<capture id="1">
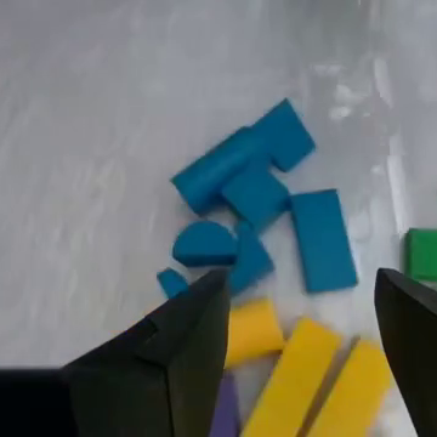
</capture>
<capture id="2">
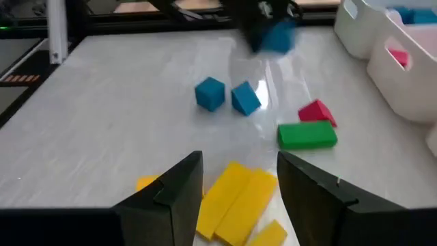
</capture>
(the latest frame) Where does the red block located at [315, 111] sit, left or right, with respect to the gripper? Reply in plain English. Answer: Right, judging by the image.
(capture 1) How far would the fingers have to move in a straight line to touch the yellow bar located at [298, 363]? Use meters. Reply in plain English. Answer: My estimate: 0.119 m.
